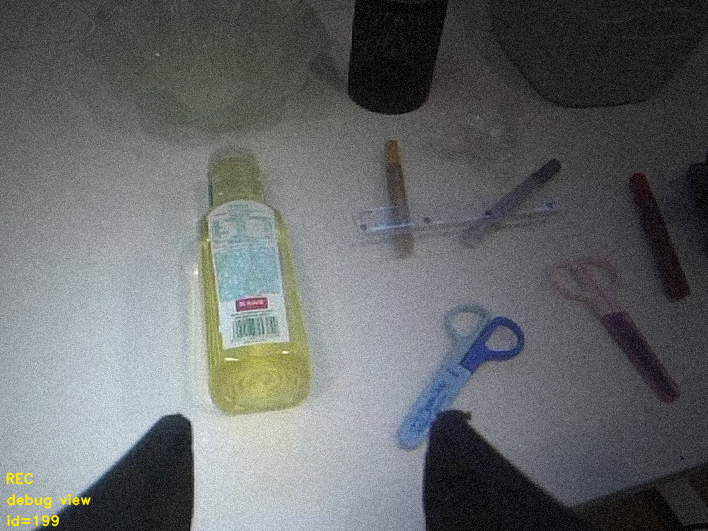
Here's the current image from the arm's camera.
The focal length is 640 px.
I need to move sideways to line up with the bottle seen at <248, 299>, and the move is 3.3 centimeters left.
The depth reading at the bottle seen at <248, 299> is 37.0 centimeters.
